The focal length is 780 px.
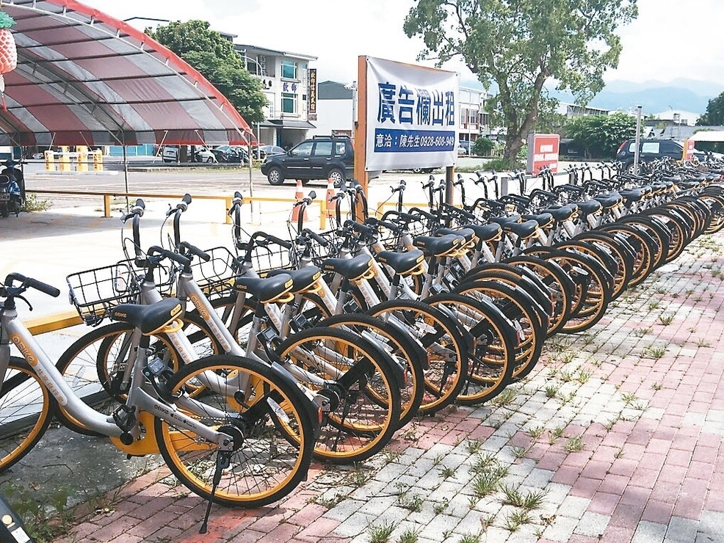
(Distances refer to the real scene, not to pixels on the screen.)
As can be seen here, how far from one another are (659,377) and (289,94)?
52.4 m

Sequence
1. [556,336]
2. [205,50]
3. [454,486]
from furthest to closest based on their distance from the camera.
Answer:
1. [205,50]
2. [556,336]
3. [454,486]

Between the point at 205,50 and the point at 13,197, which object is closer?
the point at 13,197

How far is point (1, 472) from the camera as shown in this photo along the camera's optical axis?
363 cm

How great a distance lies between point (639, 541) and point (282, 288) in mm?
1885

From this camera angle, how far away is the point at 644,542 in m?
3.06

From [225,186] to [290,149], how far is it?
8.17 ft

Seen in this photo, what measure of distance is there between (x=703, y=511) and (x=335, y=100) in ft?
190

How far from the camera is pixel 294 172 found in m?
23.9

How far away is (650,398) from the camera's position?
15.7ft

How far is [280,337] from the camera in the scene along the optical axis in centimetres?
395

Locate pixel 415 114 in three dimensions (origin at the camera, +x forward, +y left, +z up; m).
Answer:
(7.81, -0.54, 1.58)

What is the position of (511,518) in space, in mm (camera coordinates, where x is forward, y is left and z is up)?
(3254, -629, -1040)

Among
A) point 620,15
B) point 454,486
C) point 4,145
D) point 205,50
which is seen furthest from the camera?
point 205,50

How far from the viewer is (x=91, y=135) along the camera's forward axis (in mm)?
14506

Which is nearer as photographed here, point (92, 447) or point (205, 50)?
point (92, 447)

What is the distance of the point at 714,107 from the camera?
72758 mm

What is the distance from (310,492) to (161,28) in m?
41.8

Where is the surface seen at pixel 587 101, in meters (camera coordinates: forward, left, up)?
(30.37, -8.78, 6.63)

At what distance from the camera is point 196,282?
4428 millimetres

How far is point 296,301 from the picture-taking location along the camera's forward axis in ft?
13.9

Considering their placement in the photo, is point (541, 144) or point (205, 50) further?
point (205, 50)

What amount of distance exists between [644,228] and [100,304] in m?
6.11
